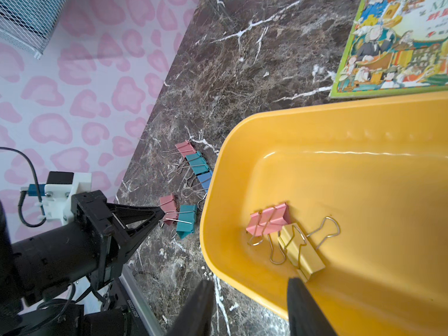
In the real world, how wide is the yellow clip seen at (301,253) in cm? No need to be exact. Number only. 3
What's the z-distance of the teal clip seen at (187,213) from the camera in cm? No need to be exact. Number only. 33
